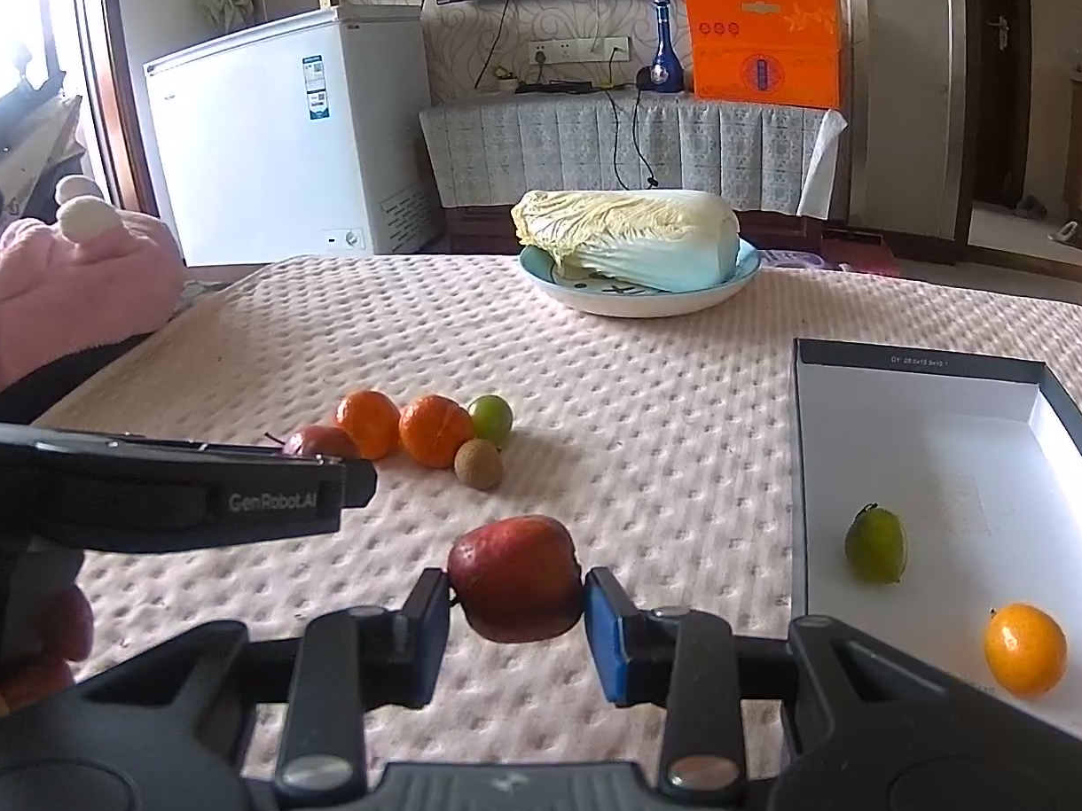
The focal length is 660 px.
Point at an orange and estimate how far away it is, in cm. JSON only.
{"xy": [1026, 647], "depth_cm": 16.9}
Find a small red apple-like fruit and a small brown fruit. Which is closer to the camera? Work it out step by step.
Small red apple-like fruit: at (513, 572), depth ≈ 13.3 cm
Small brown fruit: at (480, 463), depth ≈ 33.0 cm
Depths: 13.3 < 33.0
Closer to the camera: small red apple-like fruit
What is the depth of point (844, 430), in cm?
33.7
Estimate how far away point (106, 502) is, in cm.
11.6
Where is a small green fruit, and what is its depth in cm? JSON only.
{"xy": [874, 548], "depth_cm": 23.6}
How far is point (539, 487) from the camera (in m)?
0.336
